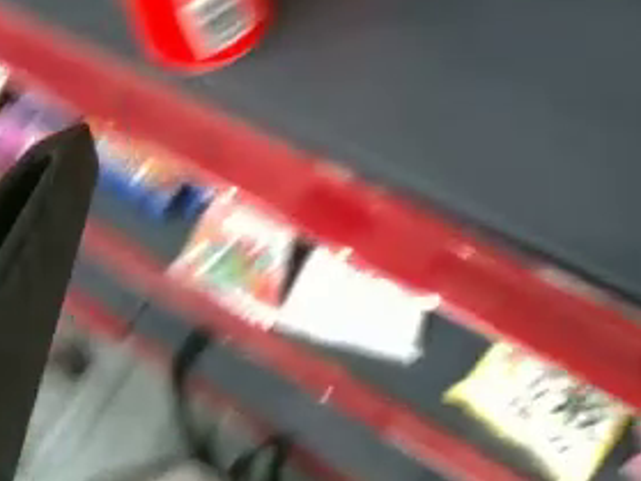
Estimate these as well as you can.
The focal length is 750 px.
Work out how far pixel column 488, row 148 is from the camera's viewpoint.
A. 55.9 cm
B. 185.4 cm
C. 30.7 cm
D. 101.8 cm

C

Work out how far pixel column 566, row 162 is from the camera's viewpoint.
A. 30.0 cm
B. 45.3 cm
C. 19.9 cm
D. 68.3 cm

A

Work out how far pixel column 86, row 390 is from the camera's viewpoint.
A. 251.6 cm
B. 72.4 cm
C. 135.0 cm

C

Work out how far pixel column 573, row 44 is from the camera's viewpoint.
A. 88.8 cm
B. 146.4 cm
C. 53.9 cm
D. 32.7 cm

D

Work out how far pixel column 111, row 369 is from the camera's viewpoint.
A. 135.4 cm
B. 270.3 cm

A

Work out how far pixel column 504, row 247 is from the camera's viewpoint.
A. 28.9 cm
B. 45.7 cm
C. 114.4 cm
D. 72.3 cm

A

